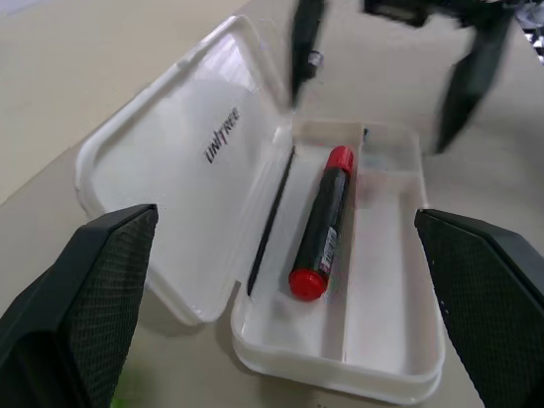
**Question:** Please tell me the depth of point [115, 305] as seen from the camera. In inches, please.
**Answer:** Close to 2.9 inches.

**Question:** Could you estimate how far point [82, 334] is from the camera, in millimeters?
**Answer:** I'd estimate 62 millimeters.

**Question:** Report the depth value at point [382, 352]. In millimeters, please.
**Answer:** About 159 millimeters.

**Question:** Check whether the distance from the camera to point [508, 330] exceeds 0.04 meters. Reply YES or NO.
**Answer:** YES

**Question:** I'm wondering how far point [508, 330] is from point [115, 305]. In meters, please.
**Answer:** Just about 0.071 meters.

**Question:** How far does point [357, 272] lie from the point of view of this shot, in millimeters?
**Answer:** Estimated at 192 millimeters.

